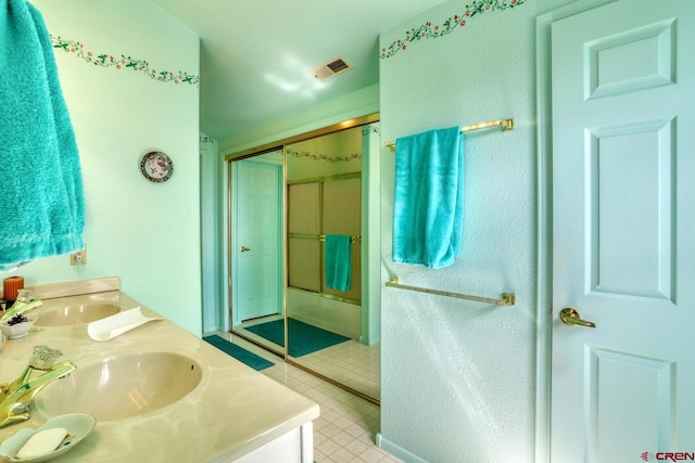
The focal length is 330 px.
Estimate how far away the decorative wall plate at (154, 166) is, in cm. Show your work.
Edge pixels: (139, 166), (173, 166)
True size ≈ 20.7 cm
Apparent size = 173 − 139 = 34 px
Depth = focal length × true size / apparent size = 330 × 20.7 / 34 = 200.9 cm
